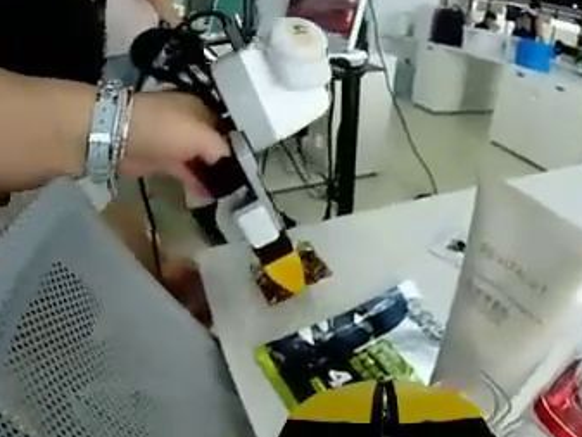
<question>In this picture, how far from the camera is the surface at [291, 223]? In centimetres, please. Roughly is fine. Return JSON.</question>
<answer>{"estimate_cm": 168}</answer>
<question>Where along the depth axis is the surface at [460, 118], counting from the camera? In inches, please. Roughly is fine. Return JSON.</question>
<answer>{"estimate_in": 131}</answer>
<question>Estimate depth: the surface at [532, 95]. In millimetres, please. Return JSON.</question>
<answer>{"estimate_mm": 2227}</answer>
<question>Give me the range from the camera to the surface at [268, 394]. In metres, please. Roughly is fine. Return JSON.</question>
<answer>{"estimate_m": 0.25}</answer>
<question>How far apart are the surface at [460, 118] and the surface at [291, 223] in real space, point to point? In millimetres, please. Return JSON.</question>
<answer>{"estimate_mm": 2587}</answer>
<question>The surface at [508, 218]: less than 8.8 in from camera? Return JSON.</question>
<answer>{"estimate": true}</answer>
